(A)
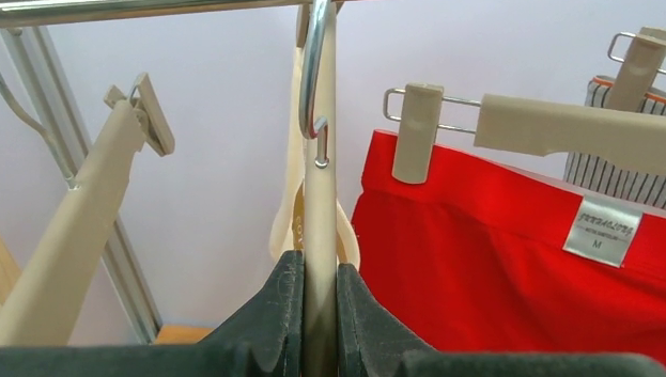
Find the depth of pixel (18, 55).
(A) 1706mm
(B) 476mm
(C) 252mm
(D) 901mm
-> B
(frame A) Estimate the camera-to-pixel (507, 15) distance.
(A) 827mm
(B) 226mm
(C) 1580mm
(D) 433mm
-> D
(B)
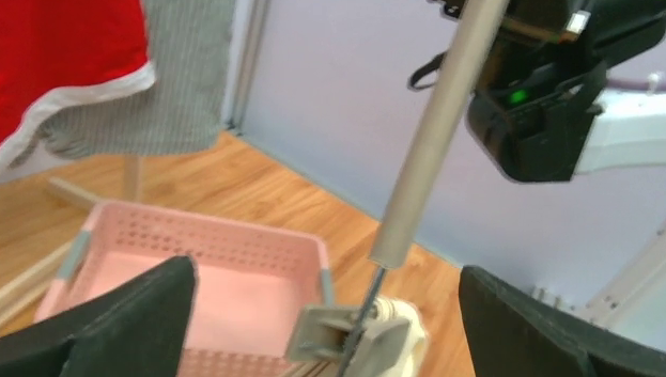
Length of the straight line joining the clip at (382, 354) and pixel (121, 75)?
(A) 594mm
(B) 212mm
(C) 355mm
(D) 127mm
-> C
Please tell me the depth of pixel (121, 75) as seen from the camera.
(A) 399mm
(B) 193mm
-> A
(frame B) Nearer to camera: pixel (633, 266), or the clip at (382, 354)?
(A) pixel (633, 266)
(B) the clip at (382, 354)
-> B
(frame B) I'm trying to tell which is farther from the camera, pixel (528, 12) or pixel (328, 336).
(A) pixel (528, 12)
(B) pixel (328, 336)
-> A
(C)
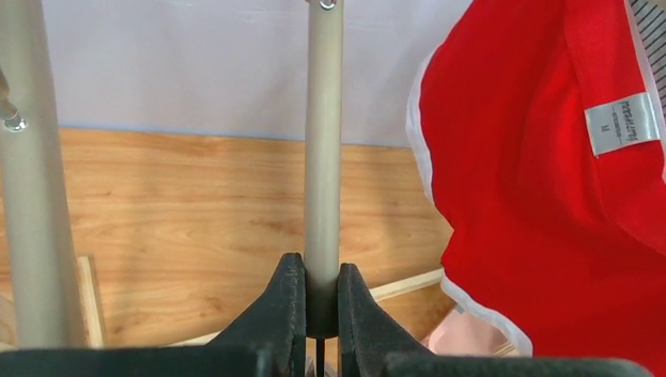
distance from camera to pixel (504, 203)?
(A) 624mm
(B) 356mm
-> B
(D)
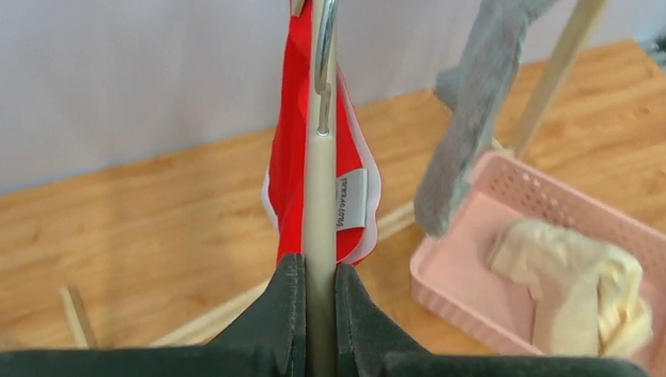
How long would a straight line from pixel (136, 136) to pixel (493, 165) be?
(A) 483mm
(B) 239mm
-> A
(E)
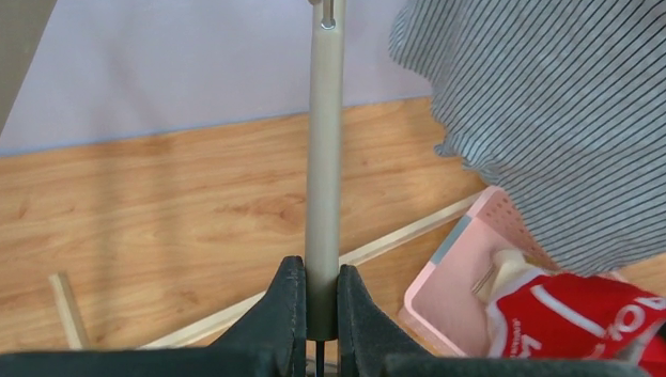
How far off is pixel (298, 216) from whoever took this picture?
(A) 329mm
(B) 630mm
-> B
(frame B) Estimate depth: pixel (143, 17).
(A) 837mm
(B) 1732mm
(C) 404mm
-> C
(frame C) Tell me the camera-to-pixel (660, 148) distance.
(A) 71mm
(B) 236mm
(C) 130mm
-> B
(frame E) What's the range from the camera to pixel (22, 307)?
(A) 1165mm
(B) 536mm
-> B
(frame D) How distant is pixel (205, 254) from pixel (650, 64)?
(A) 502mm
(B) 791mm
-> B
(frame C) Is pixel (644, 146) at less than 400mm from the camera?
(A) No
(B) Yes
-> B
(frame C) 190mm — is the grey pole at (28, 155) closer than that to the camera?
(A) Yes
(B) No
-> A
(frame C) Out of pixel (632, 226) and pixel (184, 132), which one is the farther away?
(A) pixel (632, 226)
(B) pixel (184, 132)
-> B
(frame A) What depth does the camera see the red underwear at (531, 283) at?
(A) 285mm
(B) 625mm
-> A
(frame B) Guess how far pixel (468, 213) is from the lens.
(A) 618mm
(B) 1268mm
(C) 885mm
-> C
